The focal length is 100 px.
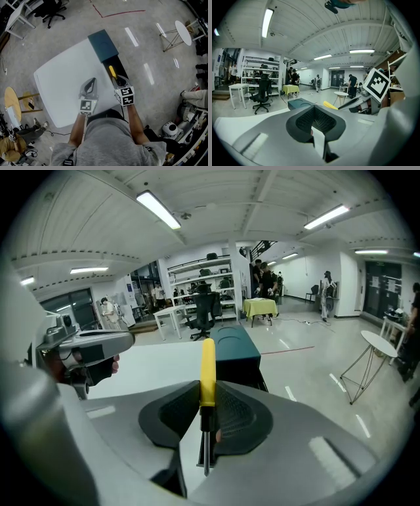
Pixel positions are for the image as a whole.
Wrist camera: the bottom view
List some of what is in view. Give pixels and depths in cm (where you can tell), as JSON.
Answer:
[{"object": "container", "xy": [233, 344], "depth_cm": 31.7}, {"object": "screwdriver", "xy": [208, 368]}]

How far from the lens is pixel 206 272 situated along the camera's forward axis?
2.605 metres

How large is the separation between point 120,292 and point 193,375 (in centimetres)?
588.3

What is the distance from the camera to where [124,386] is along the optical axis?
0.286 metres

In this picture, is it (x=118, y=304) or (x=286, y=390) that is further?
(x=118, y=304)

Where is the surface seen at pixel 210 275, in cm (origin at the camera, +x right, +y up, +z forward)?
(3.0, 168.2, 257.2)

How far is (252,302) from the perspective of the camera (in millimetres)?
2091

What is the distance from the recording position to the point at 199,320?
1.787m

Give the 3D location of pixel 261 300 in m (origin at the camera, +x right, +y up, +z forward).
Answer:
(1.290, 0.839, 2.186)

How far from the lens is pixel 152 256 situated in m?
2.841

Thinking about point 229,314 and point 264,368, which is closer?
point 264,368

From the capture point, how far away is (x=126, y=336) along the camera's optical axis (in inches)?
4.63

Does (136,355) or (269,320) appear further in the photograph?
(269,320)

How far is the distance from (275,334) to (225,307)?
79.58 inches

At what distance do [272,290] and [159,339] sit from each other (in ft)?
10.870

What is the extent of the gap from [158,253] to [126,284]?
281.5 cm

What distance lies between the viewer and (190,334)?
2587mm

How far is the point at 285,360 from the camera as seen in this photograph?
49.72 inches
